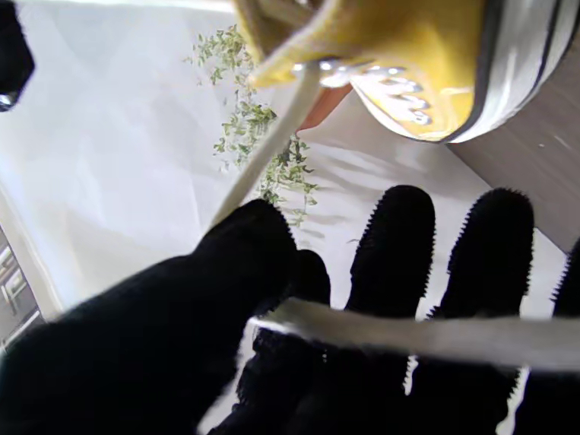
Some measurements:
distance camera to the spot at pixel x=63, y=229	61 centimetres
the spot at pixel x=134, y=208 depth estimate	57 centimetres
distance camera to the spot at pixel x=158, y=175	56 centimetres
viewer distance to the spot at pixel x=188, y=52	57 centimetres
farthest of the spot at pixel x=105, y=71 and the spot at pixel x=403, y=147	The spot at pixel x=105, y=71
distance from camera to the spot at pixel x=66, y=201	61 centimetres
